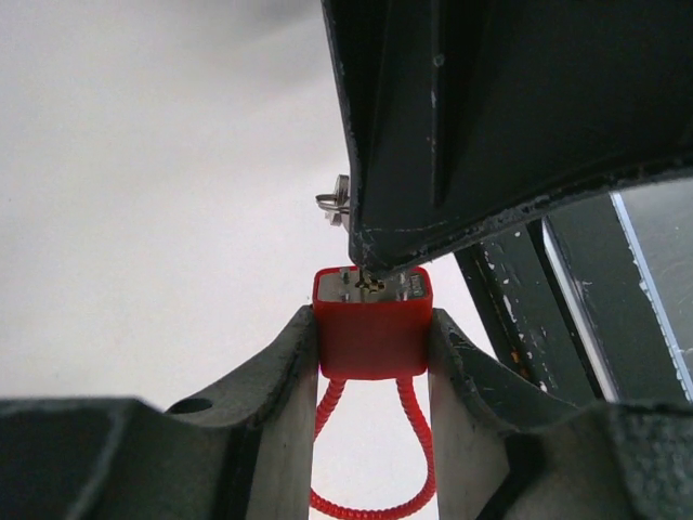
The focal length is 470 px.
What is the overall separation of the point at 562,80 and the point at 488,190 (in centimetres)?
2.3

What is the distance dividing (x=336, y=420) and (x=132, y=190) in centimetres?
22.3

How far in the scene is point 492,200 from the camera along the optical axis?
8.4 centimetres

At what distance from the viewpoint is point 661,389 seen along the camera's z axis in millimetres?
378

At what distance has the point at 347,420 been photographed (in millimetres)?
358

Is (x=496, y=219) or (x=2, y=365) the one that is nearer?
(x=496, y=219)

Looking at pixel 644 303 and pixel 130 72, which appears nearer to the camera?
pixel 130 72

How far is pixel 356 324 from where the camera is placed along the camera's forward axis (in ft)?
0.421

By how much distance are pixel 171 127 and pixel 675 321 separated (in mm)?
433

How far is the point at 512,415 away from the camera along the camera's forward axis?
66 mm

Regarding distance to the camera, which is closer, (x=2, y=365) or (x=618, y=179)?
(x=618, y=179)

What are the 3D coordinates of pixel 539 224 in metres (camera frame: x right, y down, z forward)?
(0.156, -0.028, 0.363)

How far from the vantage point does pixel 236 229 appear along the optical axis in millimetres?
343

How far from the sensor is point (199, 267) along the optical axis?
0.342 meters

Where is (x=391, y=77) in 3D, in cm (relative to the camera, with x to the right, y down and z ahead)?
(0.9, -3.6, 9.1)

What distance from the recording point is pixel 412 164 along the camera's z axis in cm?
9.6

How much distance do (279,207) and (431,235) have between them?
10.10 inches
